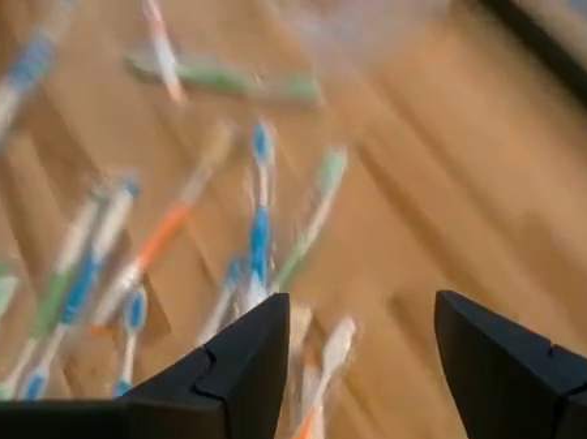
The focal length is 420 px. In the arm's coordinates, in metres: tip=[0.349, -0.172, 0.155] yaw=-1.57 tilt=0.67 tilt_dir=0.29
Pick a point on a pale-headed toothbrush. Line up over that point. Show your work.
Pale-headed toothbrush: at (133, 318)
Going straight down, the gripper lands at: (405, 334)
Gap right in the image ≈ -0.188 m
Gap up in the image ≈ 0.011 m
Image right, in the arm's axes = (cos(yaw), sin(yaw)) = (cos(-1.57), sin(-1.57)) = (0.001, -1.000)
Image up, in the arm's axes = (-sin(yaw), cos(yaw)) = (1.000, 0.001)
Move = gap right × image right + gap up × image up = -0.188 × (0.001, -1.000) + 0.011 × (1.000, 0.001) = (0.011, 0.188) m
New position = tip + move = (0.349, -0.172) + (0.011, 0.188) = (0.360, 0.016) m
Distance to move = √(0.011² + 0.188²) = 0.188 m
Lined up before moving (within 0.02 m)? 0.188 ≥ 0.02, so no
